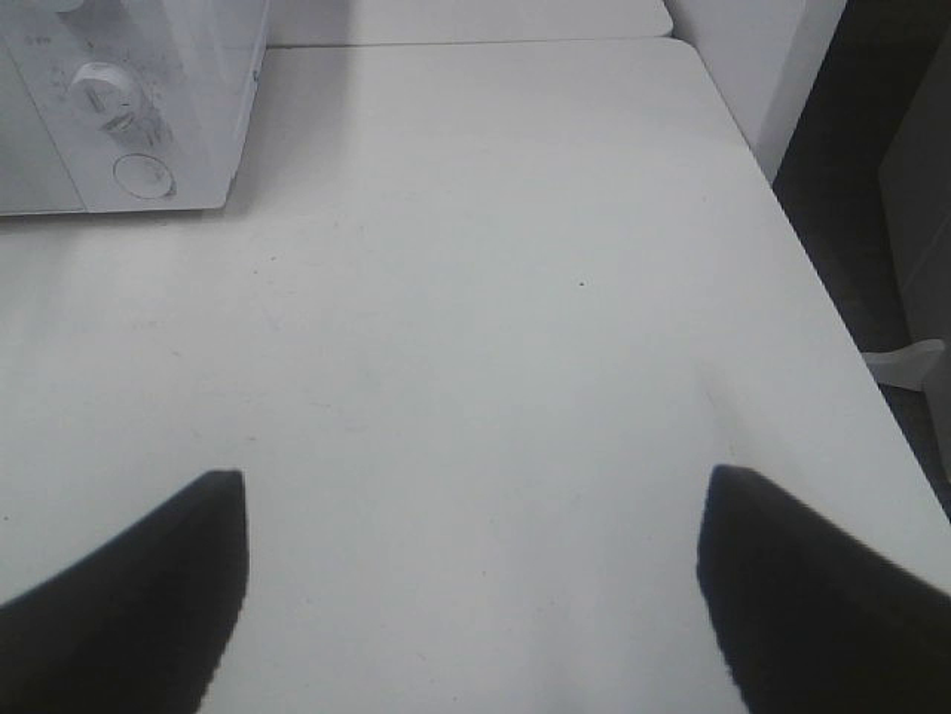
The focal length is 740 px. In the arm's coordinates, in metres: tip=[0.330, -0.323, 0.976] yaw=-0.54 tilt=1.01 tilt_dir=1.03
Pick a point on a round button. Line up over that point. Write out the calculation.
Round button: pixel (140, 174)
Spot straight below the gripper: below the picture
Error right in the picture ≈ -0.206 m
Error up in the picture ≈ 0.326 m
Picture right, in the arm's axes = (cos(yaw), sin(yaw)) = (cos(-0.54), sin(-0.54)) = (0.858, -0.514)
Picture up, in the arm's axes = (-sin(yaw), cos(yaw)) = (0.514, 0.858)
Move = error right * picture right + error up * picture up = -0.206 * (0.858, -0.514) + 0.326 * (0.514, 0.858) = (-0.009, 0.386) m
New position = tip + move = (0.330, -0.323) + (-0.009, 0.386) = (0.321, 0.063) m
Distance to move = sqrt((-0.009)^2 + 0.386^2) = 0.386 m
Lined up before moving (within 0.02 m)? 0.386 >= 0.02, so no
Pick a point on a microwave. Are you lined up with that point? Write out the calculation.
Microwave: pixel (127, 103)
Spot straight below the gripper: below the picture
Error right in the picture ≈ -0.192 m
Error up in the picture ≈ 0.319 m
Picture right, in the arm's axes = (cos(yaw), sin(yaw)) = (cos(-0.54), sin(-0.54)) = (0.858, -0.514)
Picture up, in the arm's axes = (-sin(yaw), cos(yaw)) = (0.514, 0.858)
Move = error right * picture right + error up * picture up = -0.192 * (0.858, -0.514) + 0.319 * (0.514, 0.858) = (-0.001, 0.372) m
New position = tip + move = (0.330, -0.323) + (-0.001, 0.372) = (0.329, 0.049) m
Distance to move = sqrt((-0.001)^2 + 0.372^2) = 0.372 m
Lined up (within 0.02 m)? 0.372 >= 0.02, so no
